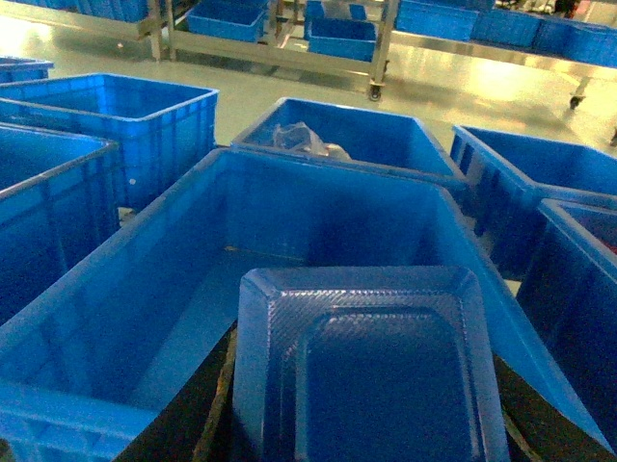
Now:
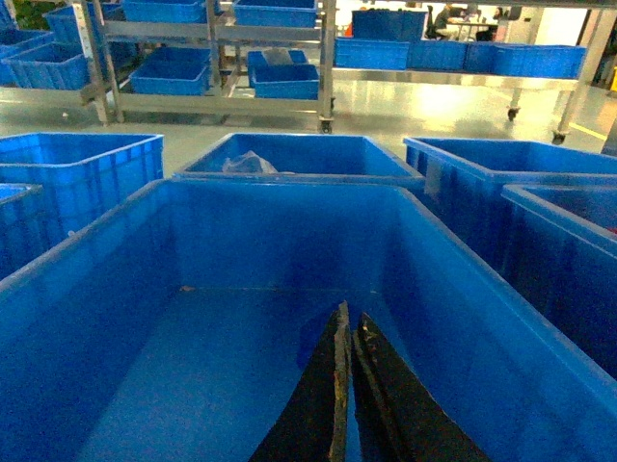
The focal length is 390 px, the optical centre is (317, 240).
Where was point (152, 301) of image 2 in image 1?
[203, 259]
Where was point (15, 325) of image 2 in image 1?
[113, 279]
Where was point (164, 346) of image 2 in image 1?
[209, 300]
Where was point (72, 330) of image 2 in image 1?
[147, 283]
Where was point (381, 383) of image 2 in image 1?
on the gripper
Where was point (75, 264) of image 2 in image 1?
[154, 229]
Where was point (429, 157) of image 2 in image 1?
[475, 151]
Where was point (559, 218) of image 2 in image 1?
[586, 245]
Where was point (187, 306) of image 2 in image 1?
[230, 266]
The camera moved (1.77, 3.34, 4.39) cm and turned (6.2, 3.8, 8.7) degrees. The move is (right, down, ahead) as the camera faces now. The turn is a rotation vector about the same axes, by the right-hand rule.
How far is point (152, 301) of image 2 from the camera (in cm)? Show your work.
Match in image 1: (203, 259)
Lens distortion: small
Without the rotation = (203, 259) rotated by (-6.2, -3.8, -8.7) degrees = (180, 322)
Parallax in x = 180 - 152 = 28 px
Pixels from centre = 180 - 317 = -137 px
Depth = (focal length * move right - pixels from centre * move ahead) / parallax = (390 * 1.77 - (-137) * 4.39) / 28 = (690.3 - (-601.43)) / 28 = 1291.73 / 28 = 46.1 cm
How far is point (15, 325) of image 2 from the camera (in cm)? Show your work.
Match in image 1: (113, 279)
Lens distortion: small
Without the rotation = (113, 279) rotated by (-6.2, -3.8, -8.7) degrees = (86, 359)
Parallax in x = 86 - 15 = 71 px
Pixels from centre = 86 - 317 = -231 px
Depth = (focal length * move right - pixels from centre * move ahead) / parallax = (390 * 1.77 - (-231) * 4.39) / 71 = (690.3 - (-1014.09)) / 71 = 1704.39 / 71 = 24.0 cm
